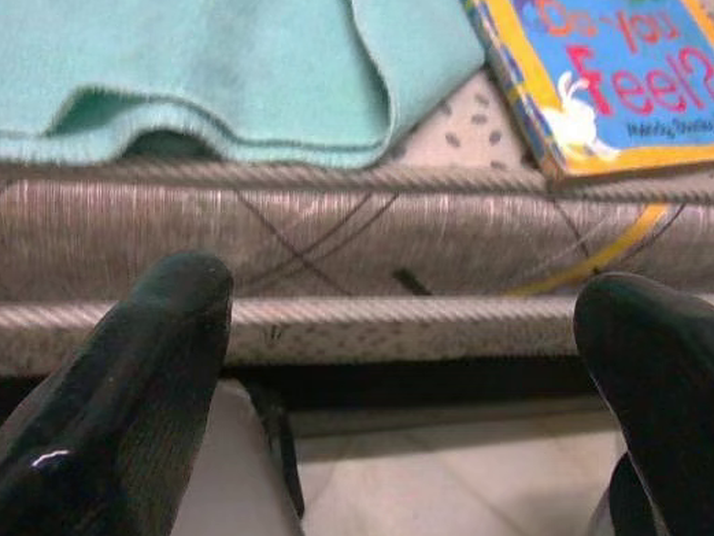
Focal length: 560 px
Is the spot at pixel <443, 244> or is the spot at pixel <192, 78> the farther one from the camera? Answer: the spot at pixel <443, 244>
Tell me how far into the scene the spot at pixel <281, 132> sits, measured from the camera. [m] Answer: 0.218 metres
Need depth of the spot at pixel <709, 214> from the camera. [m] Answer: 0.281 metres
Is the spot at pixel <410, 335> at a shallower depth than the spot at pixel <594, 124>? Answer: no
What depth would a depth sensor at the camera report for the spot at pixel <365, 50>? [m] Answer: 0.248 metres
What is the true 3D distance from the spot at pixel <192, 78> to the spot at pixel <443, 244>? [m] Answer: 0.127 metres
